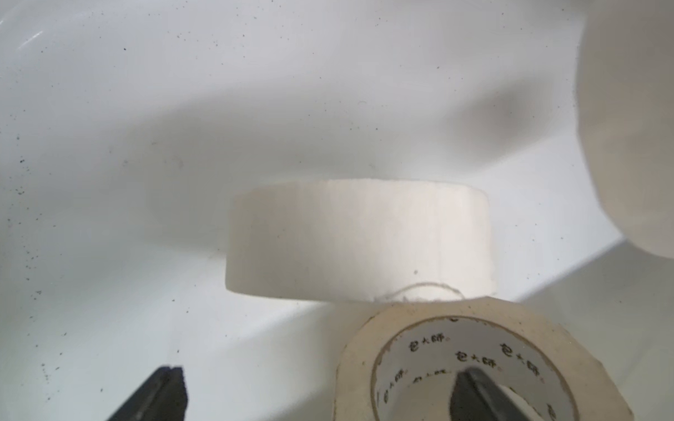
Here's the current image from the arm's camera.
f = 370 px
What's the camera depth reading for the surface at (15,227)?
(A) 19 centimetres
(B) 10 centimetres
A
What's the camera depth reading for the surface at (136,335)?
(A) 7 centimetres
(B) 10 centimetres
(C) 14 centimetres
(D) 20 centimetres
D
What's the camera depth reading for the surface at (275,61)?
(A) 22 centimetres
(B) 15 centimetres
A
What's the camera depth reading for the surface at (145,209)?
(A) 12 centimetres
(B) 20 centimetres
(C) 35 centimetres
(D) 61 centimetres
B
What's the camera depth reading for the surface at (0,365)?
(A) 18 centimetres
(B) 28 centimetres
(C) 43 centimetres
A
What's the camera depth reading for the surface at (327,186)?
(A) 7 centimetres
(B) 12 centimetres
B
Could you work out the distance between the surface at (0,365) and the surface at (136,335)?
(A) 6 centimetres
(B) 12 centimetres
A
